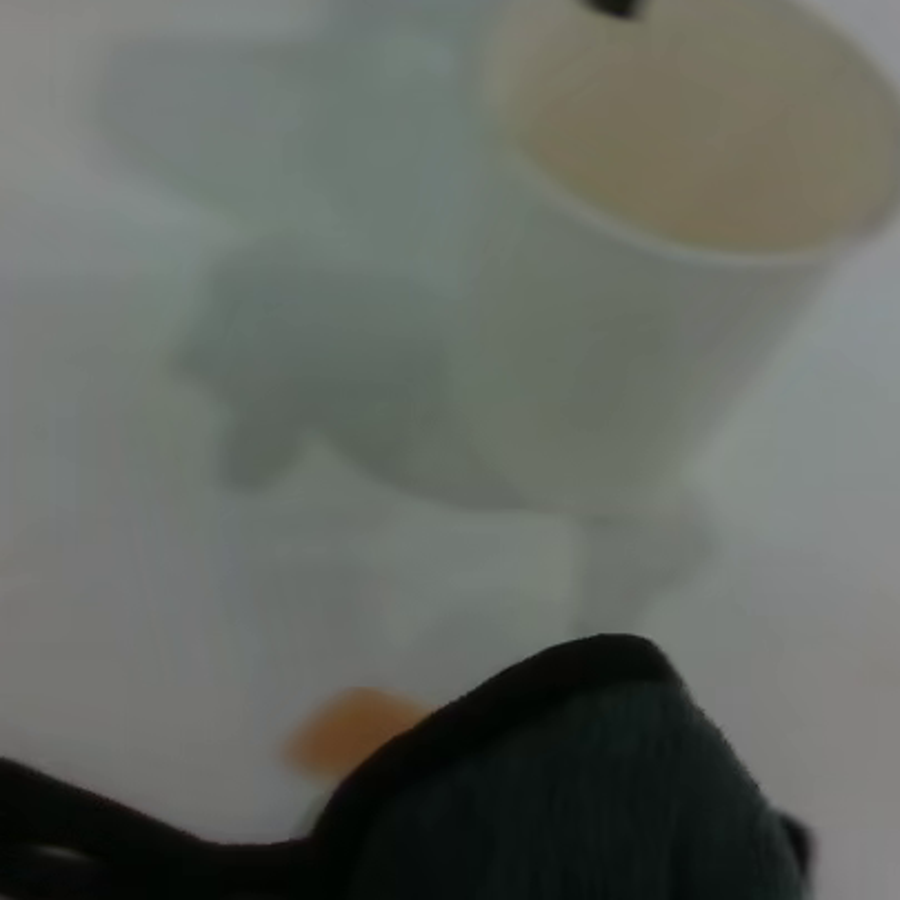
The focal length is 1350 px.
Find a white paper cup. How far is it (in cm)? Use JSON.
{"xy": [621, 323], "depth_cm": 20.6}
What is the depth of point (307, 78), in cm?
31.8
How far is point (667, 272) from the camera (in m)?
0.192
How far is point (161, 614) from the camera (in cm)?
22.7
